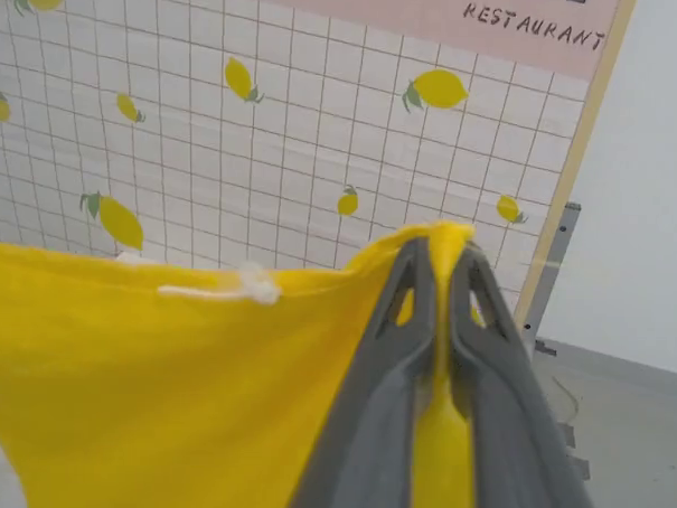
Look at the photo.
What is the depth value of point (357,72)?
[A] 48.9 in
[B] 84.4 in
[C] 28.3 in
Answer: [C] 28.3 in
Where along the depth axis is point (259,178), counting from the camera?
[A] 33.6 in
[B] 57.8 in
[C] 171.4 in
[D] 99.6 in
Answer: [A] 33.6 in
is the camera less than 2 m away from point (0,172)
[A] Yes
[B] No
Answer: [A] Yes
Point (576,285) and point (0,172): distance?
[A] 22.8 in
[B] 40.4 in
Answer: [B] 40.4 in
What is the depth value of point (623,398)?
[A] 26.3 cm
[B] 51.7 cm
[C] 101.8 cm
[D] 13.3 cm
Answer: [C] 101.8 cm
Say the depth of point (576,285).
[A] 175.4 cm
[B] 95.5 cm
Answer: [B] 95.5 cm
